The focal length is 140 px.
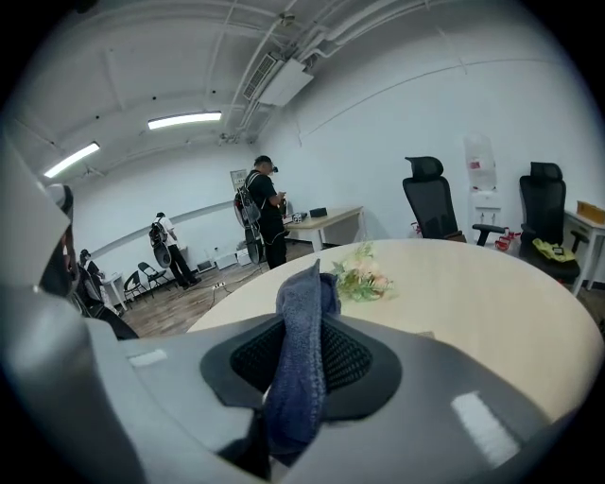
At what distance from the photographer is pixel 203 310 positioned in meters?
1.60

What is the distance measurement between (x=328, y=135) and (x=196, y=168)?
10.179ft

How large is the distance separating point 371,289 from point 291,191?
10.283ft

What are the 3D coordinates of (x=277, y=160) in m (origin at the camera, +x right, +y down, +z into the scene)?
(-0.596, -1.956, 3.116)

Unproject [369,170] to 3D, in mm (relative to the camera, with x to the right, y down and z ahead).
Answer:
(898, -957, 1695)

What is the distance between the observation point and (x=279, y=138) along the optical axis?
9.134 feet

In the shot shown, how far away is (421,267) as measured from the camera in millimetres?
342

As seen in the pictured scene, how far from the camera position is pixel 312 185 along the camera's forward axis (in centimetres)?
259.9

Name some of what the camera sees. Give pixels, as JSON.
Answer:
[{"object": "cloth", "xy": [300, 349]}]

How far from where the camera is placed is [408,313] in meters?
0.23

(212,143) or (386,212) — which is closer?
(386,212)

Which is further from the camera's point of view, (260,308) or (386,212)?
(386,212)

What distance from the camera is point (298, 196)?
301.1 cm

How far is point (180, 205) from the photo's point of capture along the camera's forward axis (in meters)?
2.68

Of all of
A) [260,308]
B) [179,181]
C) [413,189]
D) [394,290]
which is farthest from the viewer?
[179,181]

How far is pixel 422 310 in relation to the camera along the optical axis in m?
0.22

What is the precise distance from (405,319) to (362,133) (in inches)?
84.59

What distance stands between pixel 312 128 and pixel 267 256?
226.8 centimetres
